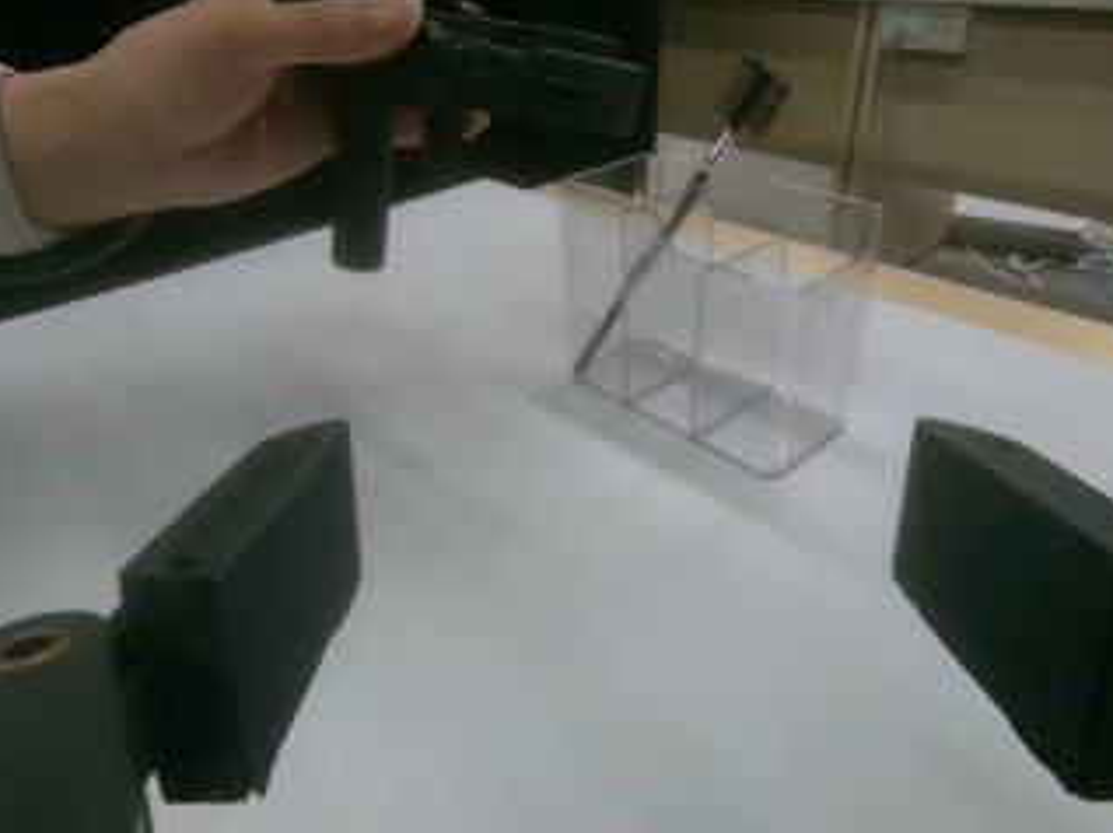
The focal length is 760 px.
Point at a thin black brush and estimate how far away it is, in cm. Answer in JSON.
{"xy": [754, 78], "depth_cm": 29.1}
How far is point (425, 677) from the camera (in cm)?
24.3
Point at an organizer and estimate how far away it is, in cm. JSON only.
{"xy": [726, 281], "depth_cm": 28.5}
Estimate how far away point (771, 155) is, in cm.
181.4
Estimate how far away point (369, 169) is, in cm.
30.8
